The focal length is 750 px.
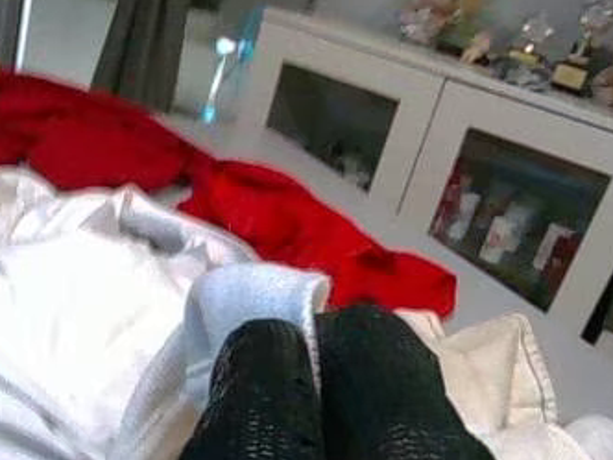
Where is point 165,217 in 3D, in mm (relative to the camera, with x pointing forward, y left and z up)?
(581, 112, 10)

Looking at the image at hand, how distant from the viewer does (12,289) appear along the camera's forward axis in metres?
0.38

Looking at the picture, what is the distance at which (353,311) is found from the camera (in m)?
0.10

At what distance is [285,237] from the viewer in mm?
676

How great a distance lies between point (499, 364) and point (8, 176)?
440 mm

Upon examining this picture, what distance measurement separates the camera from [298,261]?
64.2 cm

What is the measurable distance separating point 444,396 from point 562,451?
1.396 feet

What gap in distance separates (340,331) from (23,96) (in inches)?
33.49

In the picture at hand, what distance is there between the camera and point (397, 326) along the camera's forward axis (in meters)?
0.09

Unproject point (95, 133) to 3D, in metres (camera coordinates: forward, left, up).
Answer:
(0.847, 0.245, 0.110)

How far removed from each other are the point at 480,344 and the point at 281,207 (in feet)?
0.77

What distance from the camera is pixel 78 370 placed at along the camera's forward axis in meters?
0.36

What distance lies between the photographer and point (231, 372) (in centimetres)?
8.0

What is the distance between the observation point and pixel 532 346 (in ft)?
1.88

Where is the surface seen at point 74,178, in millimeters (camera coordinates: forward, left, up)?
(772, 245, 54)

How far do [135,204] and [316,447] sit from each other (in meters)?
0.54

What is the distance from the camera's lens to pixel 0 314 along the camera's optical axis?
14.29 inches

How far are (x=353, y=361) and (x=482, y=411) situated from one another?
0.44 m
